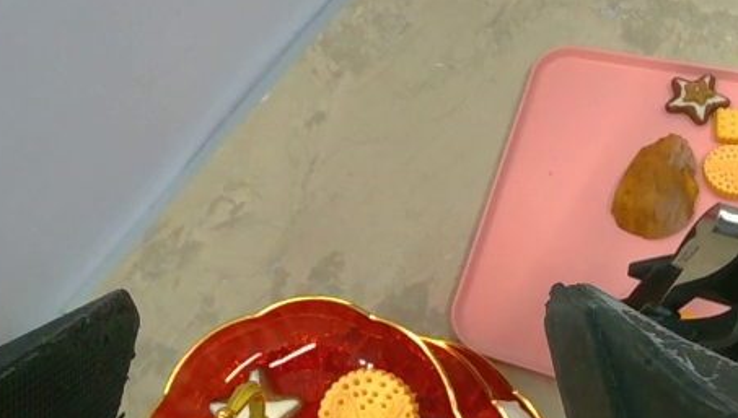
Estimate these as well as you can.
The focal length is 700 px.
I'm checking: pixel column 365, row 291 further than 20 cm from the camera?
Yes.
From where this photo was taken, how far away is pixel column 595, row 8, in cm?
That's 67.9 cm.
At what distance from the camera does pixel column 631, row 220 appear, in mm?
About 564 mm.
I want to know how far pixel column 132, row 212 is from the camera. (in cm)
Depth: 70.3 cm.
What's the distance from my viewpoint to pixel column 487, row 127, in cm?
The camera is 65.1 cm from pixel column 487, row 127.
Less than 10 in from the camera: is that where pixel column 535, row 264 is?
No.
